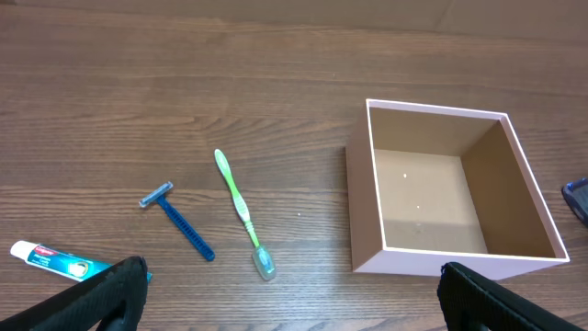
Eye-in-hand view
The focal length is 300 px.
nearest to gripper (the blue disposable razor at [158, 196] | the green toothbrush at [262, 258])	green toothbrush
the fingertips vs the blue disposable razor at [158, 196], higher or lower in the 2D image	lower
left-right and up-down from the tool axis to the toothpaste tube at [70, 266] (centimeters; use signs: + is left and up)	(23.5, -15.8)
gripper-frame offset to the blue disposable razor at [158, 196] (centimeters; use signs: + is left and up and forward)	(16.9, -12.3, 24.3)
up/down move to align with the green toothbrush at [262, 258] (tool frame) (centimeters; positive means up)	-17.1
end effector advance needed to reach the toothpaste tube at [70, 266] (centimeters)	16.0
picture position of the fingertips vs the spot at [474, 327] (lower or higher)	higher
